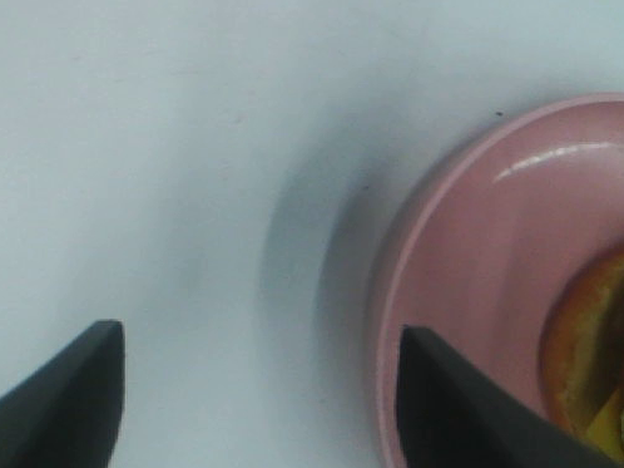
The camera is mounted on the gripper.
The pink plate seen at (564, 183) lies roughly 173 mm from the fingertips.
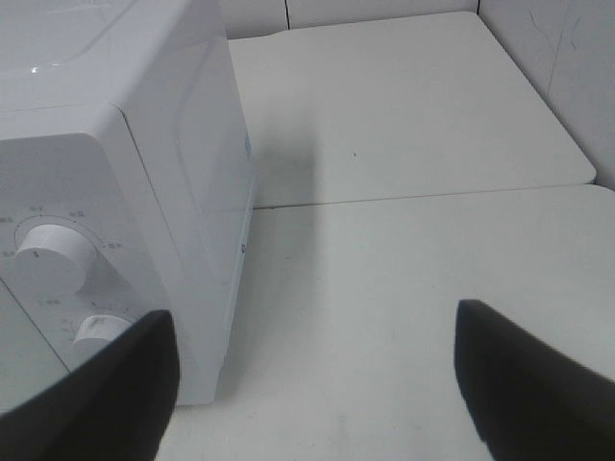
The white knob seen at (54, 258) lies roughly 176 mm from the fingertips.
